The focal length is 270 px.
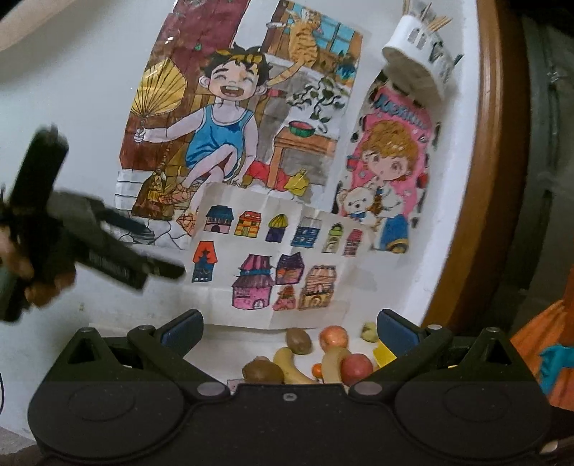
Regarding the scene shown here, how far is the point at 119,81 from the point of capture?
308 mm

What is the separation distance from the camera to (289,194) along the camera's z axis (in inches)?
18.88

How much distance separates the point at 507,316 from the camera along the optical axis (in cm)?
61.4

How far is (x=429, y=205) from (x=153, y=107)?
65.4cm

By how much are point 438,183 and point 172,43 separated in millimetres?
679

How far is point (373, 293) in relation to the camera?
64.0 cm

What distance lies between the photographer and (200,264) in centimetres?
46.1

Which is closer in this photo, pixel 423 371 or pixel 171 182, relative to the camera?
pixel 423 371

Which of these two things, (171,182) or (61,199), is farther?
(171,182)

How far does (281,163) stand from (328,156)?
9.6 cm

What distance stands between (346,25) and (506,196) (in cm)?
59.1

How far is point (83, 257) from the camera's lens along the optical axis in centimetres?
17.3

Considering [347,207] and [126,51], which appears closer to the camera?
[126,51]

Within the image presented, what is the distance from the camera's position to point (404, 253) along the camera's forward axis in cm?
64.0

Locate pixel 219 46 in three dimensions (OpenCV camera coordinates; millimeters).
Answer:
(-118, -340, 348)

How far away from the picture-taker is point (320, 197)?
19.93 inches

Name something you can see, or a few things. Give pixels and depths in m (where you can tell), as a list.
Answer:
- kiwi (262, 371): 0.400 m
- bowl (384, 353)
- red apple (356, 368): 0.435 m
- banana (291, 367): 0.448 m

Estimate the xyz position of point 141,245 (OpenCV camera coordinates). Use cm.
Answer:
(-25.4, -0.5, 41.2)
